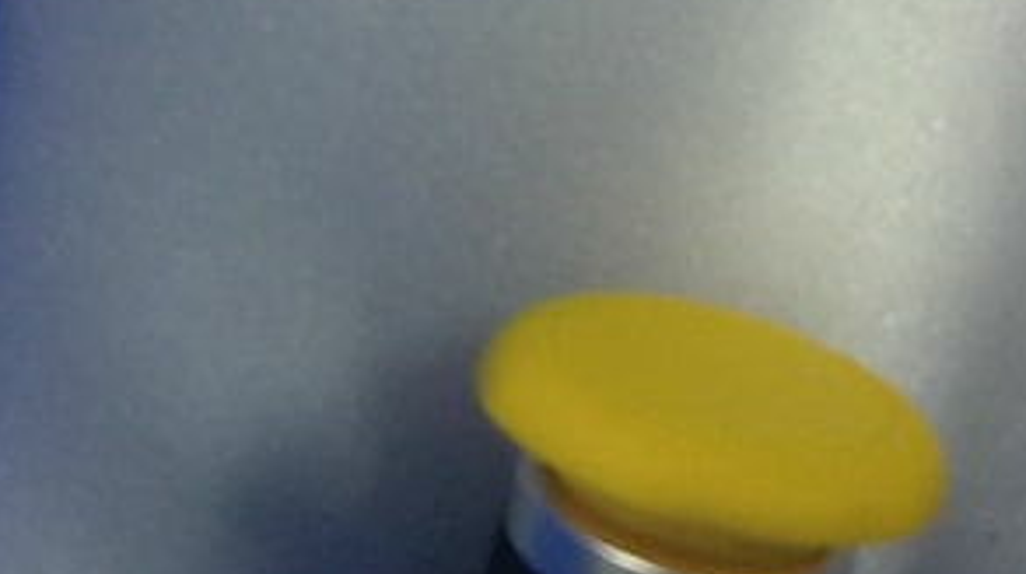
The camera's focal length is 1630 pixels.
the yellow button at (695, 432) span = 0.040m.
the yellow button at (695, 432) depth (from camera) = 0.133m.
